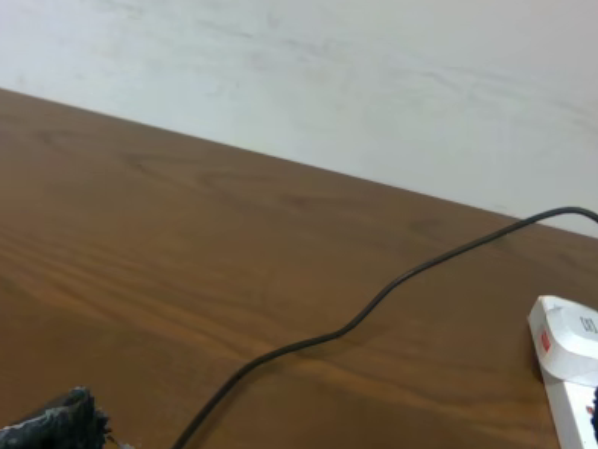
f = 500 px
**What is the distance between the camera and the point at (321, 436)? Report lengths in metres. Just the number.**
0.286

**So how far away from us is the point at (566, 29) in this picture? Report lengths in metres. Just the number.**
0.495

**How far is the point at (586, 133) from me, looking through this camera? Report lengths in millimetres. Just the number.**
530

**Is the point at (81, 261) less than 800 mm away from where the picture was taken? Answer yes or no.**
Yes

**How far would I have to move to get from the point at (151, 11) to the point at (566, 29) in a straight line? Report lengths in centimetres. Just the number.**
46.6

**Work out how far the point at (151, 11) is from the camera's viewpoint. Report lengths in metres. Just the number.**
0.604

